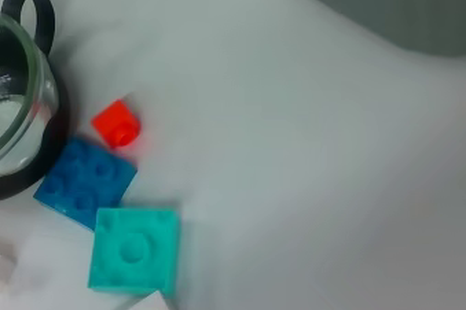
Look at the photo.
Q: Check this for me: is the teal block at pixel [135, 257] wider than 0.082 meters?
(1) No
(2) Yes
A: (1) No
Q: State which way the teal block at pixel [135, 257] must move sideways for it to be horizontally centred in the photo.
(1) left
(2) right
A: (2) right
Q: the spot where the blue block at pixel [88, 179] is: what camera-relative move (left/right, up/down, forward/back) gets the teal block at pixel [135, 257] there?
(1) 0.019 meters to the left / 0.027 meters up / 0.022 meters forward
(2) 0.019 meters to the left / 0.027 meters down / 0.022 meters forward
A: (1) 0.019 meters to the left / 0.027 meters up / 0.022 meters forward
